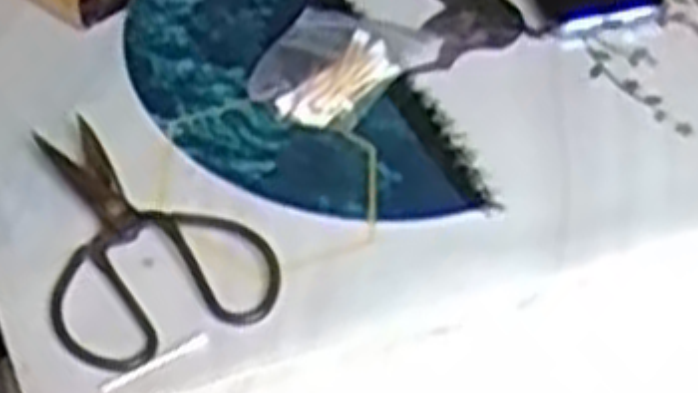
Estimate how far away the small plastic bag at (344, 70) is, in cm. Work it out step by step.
Edges: (247, 91), (439, 40)
Real size: about 12.0 cm
Apparent size = sqrt((439 - 247)^2 + (91 - 40)^2) = 199 px
Focal length: about 1520 px
Distance from the camera = focal length * real size / apparent size = 1520 * 12.0 / 199 = 91.7 cm
